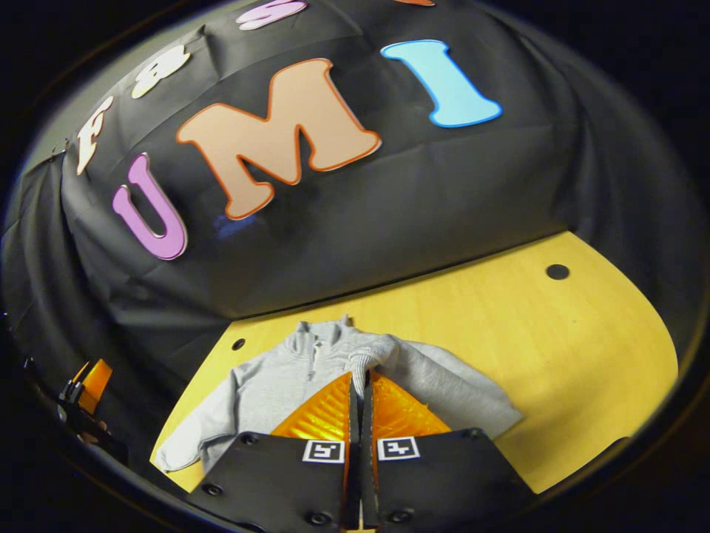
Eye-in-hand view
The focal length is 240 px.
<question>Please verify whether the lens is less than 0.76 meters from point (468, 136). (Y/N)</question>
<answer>Y</answer>
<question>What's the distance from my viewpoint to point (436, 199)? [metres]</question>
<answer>0.444 meters</answer>
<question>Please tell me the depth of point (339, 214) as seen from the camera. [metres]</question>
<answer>0.480 meters</answer>
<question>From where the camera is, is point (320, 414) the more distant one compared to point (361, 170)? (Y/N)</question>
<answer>N</answer>
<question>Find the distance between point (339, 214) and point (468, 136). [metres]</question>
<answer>0.328 meters</answer>
